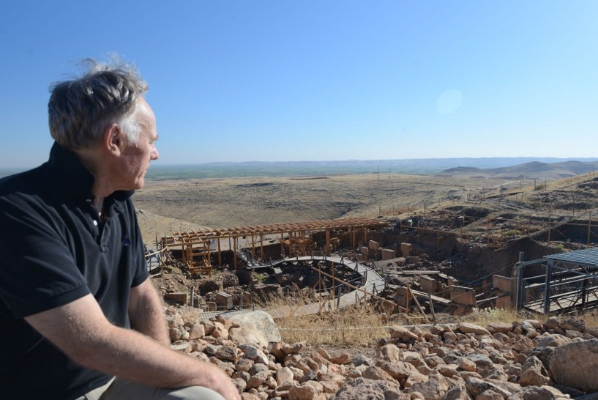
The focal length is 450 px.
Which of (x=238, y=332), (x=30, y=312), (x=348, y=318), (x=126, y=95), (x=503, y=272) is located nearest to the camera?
(x=30, y=312)

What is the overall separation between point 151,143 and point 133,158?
0.49 feet

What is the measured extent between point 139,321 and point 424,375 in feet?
7.53

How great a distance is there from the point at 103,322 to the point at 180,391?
378 millimetres

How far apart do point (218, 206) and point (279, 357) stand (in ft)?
198

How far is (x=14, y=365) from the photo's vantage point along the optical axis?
5.52ft

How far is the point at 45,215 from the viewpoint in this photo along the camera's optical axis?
1660 mm

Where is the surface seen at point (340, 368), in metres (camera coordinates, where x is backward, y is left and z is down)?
(-3.91, -0.37, 1.47)

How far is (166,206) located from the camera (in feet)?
220

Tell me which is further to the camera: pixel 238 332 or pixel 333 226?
pixel 333 226

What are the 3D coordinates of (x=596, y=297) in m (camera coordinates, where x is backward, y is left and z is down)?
(-13.61, -9.29, 3.05)

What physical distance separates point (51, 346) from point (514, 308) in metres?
10.3

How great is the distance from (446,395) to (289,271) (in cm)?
1989

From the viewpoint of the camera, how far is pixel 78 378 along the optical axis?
1815mm

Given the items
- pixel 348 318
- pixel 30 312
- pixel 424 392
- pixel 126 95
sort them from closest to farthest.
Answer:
pixel 30 312 < pixel 126 95 < pixel 424 392 < pixel 348 318

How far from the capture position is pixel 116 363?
1615 millimetres

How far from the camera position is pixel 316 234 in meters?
28.2

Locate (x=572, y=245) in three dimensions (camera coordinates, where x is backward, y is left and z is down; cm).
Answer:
(-1957, -1219, 202)

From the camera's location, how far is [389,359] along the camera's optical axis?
160 inches

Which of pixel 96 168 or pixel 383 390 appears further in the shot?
pixel 383 390

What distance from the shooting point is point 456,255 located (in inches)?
891

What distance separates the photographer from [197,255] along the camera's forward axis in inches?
921

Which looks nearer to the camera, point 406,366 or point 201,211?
point 406,366
